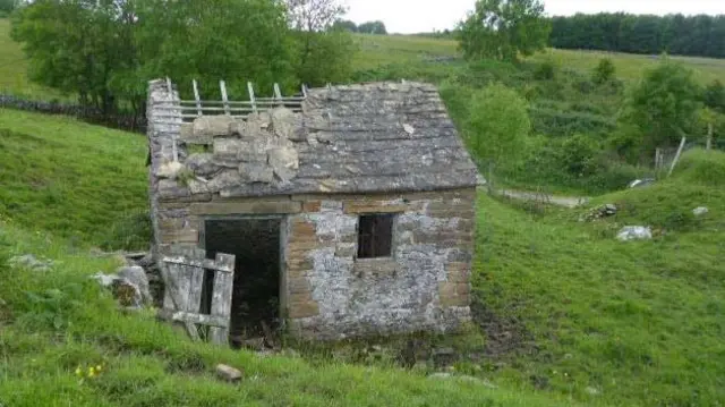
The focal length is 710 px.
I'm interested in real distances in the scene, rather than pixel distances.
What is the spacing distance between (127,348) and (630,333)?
1049 cm

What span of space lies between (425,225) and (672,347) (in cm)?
563

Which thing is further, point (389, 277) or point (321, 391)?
point (389, 277)

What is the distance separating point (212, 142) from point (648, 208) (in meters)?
16.7

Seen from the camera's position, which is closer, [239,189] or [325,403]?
[325,403]

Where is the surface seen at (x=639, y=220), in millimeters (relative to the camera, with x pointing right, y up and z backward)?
(8989, -551, -22891)

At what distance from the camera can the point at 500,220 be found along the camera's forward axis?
23.0m

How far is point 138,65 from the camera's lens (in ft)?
110

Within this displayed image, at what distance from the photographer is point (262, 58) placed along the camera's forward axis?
99.7 feet

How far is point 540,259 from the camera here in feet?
61.4

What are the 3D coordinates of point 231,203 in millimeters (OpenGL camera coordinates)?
(-2172, 0, -11711)

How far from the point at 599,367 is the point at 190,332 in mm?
7464

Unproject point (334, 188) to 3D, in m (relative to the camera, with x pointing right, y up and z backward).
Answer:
(-0.47, 0.25, -11.95)

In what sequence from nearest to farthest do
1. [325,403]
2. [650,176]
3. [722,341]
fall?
1. [325,403]
2. [722,341]
3. [650,176]

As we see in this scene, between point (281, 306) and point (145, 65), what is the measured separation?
69.9 ft

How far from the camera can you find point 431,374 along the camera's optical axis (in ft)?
33.3

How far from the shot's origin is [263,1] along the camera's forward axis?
30375mm

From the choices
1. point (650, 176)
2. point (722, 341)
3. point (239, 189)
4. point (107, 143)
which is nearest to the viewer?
point (239, 189)

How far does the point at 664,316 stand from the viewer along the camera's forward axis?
50.4 ft

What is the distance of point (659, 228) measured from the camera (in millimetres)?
22016

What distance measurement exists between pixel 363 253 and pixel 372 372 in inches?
227

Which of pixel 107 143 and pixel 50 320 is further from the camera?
pixel 107 143

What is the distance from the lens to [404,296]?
12914 mm
